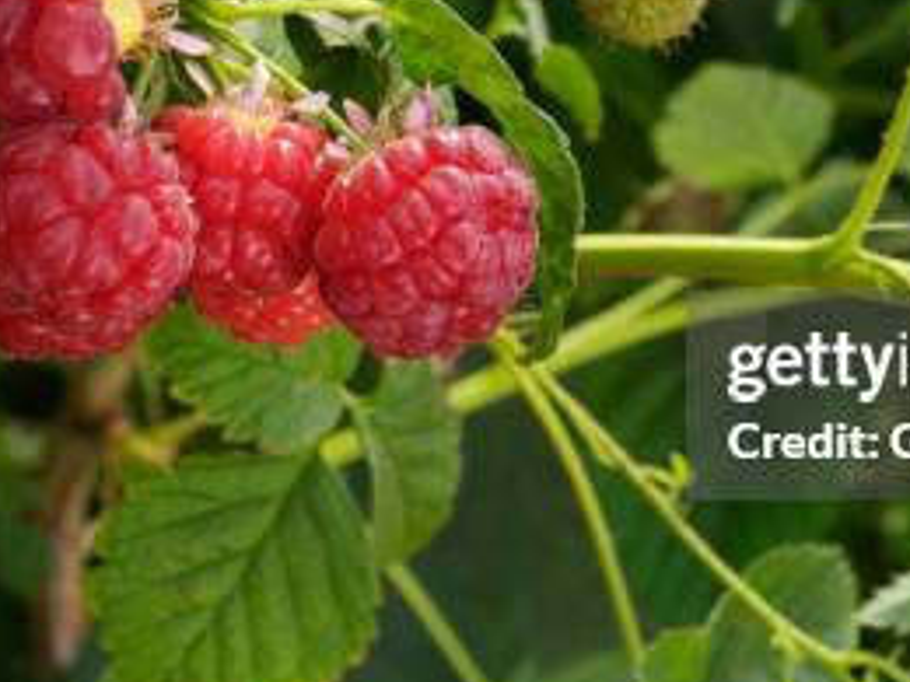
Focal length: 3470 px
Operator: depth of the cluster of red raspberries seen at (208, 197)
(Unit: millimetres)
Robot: 295mm
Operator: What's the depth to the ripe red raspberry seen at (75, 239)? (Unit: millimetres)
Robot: 282mm
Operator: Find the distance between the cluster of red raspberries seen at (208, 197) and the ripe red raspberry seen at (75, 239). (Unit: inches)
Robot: 0.6in
